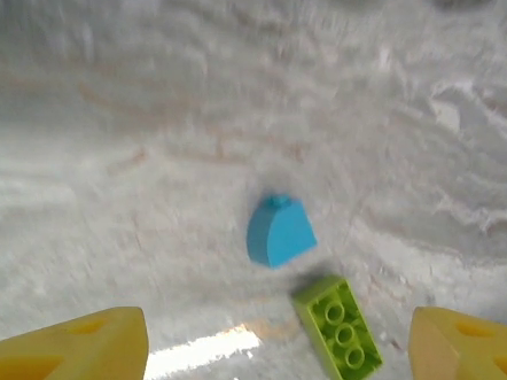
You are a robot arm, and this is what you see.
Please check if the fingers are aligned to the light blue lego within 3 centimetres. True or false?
False

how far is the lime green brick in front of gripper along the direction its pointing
14.2 centimetres

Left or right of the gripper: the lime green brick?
Right

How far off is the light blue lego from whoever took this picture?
24.9 centimetres

